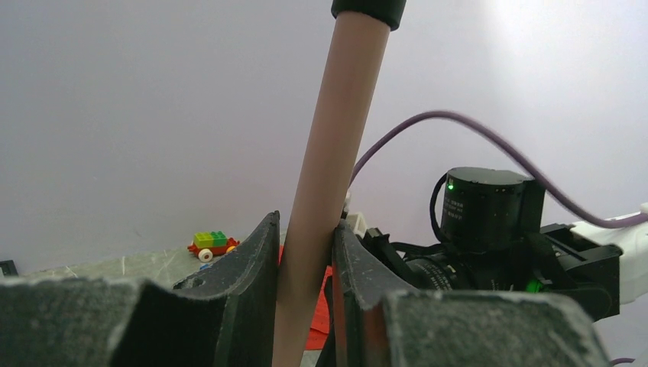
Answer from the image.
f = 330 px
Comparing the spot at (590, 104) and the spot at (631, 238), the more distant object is the spot at (590, 104).
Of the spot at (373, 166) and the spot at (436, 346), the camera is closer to the spot at (436, 346).
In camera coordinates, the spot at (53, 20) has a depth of 18 inches.
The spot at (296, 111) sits 34 inches from the camera.
